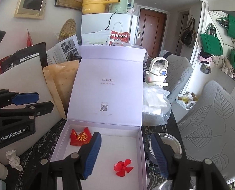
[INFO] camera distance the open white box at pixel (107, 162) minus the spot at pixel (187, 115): -0.193 m.
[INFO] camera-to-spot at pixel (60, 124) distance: 0.349 m.
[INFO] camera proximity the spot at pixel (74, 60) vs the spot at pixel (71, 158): The spot at pixel (71, 158).
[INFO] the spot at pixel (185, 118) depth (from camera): 0.456 m.
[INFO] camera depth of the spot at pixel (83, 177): 0.058 m.
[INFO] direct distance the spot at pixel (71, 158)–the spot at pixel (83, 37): 0.649 m.
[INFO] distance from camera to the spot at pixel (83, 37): 0.562 m.
